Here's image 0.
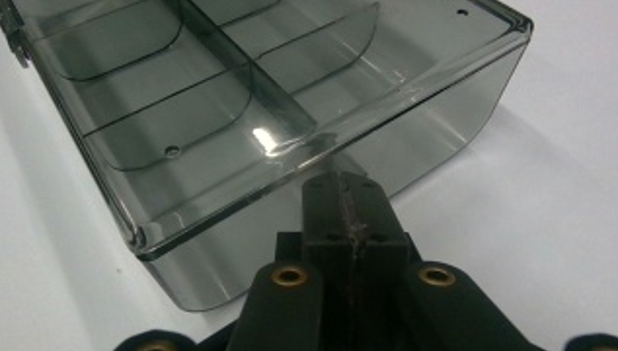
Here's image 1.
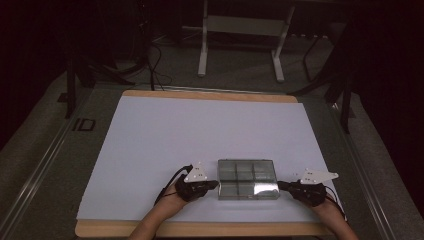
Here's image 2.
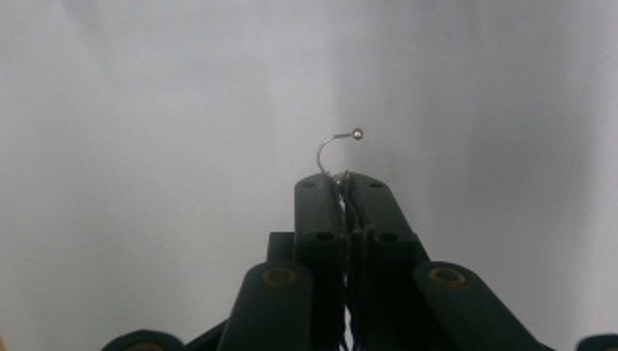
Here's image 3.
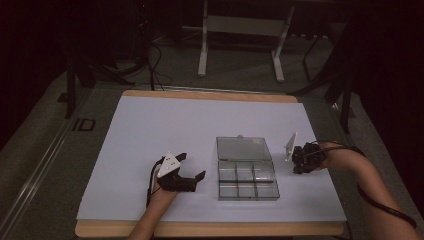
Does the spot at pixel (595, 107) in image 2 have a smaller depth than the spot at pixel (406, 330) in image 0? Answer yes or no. No.
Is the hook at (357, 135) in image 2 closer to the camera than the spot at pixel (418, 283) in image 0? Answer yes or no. No.
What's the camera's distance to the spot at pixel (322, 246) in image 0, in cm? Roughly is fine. 8 cm.
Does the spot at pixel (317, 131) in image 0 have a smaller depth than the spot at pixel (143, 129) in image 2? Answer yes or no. Yes.
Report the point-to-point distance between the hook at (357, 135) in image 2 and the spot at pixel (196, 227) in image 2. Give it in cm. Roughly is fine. 7 cm.
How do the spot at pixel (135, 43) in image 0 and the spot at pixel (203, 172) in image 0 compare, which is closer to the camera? The spot at pixel (203, 172) in image 0.
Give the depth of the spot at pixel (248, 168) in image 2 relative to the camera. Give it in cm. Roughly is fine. 15 cm.
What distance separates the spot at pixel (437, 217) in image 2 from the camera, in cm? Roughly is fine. 16 cm.
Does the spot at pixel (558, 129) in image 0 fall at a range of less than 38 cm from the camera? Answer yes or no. Yes.
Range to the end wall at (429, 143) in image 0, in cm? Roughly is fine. 13 cm.
